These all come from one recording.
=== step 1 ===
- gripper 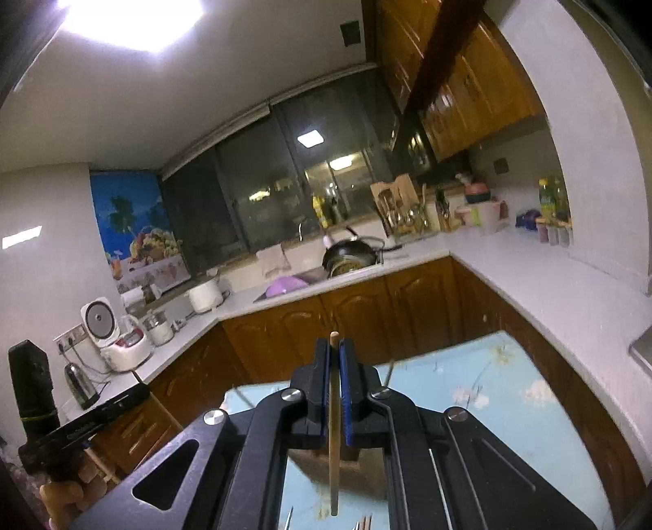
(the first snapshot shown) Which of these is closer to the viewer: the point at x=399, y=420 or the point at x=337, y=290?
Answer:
The point at x=399, y=420.
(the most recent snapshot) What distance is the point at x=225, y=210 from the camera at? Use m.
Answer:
Around 1.91 m.
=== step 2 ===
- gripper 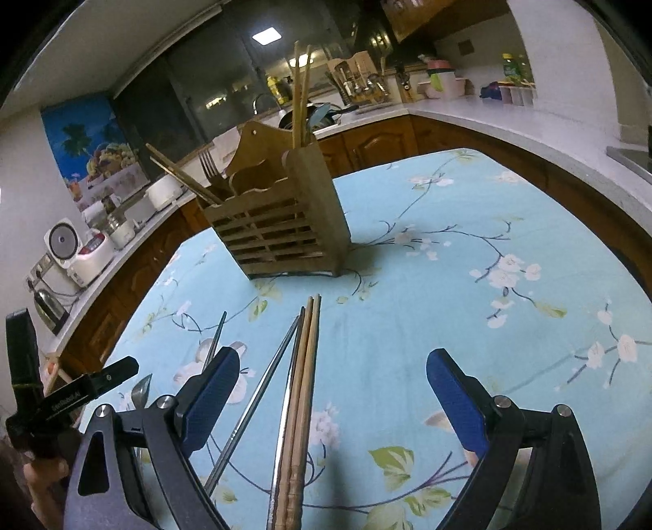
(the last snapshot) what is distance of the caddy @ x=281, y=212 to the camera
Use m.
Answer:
Around 0.22 m.
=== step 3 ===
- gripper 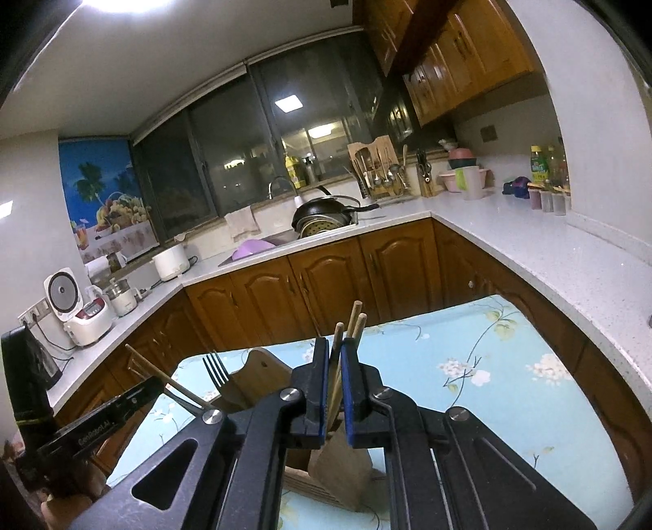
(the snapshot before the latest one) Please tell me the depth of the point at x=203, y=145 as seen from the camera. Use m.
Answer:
Around 1.64 m.
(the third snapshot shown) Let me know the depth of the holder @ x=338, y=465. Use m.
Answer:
Around 0.15 m.
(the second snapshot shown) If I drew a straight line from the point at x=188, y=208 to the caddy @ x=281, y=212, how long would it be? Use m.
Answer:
Around 1.41 m.
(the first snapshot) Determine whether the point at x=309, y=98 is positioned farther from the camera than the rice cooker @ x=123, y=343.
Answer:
Yes.
